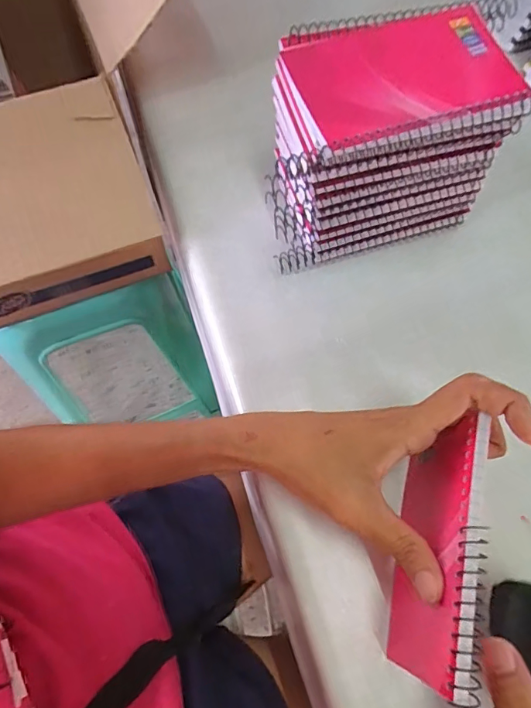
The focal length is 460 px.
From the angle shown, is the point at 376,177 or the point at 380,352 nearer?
the point at 376,177

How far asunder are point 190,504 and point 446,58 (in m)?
0.418

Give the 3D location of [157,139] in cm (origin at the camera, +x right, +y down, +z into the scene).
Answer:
(-9.2, -18.2, 39.9)

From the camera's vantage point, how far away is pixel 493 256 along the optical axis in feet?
1.200

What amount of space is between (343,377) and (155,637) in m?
0.242

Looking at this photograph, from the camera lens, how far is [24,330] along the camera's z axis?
610 millimetres

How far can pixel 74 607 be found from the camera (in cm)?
32.6

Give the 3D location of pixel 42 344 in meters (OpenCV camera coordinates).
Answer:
(-0.309, -0.012, 0.636)

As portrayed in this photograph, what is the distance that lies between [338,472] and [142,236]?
0.224 meters

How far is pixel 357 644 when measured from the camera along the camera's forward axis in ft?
0.866

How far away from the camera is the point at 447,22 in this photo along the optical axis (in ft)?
0.946

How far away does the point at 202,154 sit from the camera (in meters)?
0.392

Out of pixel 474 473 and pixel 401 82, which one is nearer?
pixel 474 473

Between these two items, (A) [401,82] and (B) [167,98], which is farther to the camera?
(B) [167,98]

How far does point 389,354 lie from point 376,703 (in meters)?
0.215

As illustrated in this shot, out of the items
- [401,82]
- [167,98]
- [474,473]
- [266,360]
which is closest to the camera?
[474,473]

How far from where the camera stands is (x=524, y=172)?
1.292 ft

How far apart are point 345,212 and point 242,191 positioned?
10.2cm

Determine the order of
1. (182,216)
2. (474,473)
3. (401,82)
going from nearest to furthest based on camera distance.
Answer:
(474,473) < (401,82) < (182,216)

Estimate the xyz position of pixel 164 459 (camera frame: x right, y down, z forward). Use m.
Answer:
(-0.063, 0.066, 0.283)

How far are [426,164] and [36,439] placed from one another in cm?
30.5

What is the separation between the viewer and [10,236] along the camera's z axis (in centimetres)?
34.2

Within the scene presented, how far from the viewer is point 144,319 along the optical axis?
670 millimetres
